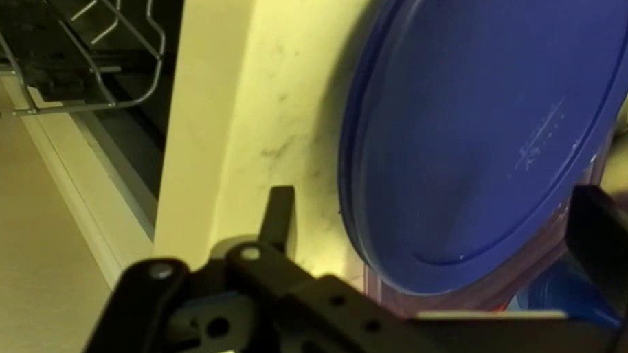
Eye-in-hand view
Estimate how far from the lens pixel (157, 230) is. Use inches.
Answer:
8.1 in
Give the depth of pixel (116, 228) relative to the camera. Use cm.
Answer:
37.6 cm
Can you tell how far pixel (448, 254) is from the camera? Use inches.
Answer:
8.9 in
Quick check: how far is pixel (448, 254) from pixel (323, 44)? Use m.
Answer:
0.121 m
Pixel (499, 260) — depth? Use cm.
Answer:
25.8 cm
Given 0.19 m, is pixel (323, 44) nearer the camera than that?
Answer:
yes
